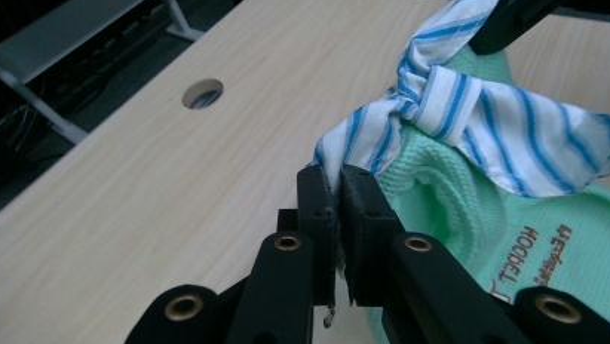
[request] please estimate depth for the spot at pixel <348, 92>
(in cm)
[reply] 32.6
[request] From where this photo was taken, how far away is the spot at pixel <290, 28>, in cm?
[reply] 40.7
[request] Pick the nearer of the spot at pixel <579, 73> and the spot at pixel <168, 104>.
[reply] spot at pixel <579, 73>
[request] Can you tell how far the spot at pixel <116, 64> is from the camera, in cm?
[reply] 167.6
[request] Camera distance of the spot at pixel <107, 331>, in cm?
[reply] 23.2
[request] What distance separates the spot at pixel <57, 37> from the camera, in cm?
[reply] 129.8
